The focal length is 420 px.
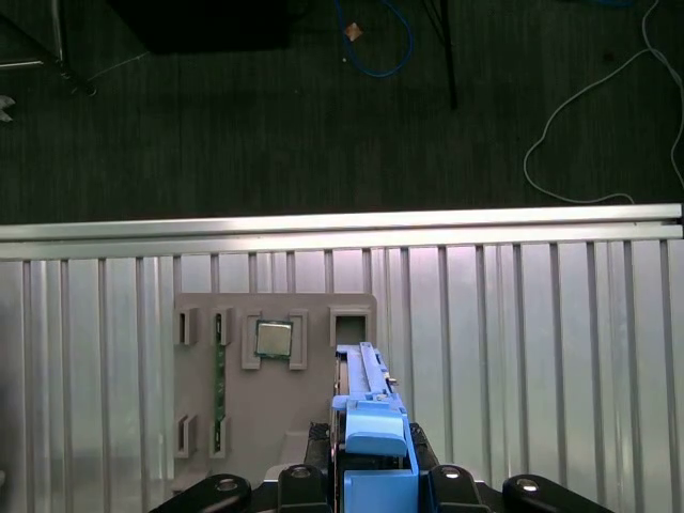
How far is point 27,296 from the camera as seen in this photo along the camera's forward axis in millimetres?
437

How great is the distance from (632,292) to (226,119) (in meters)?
1.15

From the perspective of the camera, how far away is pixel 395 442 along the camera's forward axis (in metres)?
0.12

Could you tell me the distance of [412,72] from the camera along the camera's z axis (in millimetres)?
1281

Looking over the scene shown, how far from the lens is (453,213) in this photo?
0.44 metres

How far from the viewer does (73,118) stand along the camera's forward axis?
1.27 metres

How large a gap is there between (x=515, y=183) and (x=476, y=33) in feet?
1.57

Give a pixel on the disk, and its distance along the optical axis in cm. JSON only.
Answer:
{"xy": [369, 422], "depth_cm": 12.3}

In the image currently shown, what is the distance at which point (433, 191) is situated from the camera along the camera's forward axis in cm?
127.1

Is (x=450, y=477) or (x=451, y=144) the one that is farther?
(x=451, y=144)

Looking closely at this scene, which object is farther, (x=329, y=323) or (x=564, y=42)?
(x=564, y=42)

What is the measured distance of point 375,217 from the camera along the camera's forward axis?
1.457 ft

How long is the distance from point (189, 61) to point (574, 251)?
1.24 meters

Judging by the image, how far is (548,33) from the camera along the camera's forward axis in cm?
129.7

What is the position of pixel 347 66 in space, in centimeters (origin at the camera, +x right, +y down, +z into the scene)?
(1.7, -59.1, 127.8)

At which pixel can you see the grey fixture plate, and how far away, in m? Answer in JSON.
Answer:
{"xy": [273, 406], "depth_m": 0.427}

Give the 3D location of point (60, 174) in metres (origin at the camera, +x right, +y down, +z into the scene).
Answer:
(-0.853, -0.263, 1.266)

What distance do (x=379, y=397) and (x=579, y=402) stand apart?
0.39m

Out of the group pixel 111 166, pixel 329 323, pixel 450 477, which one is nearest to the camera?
pixel 450 477
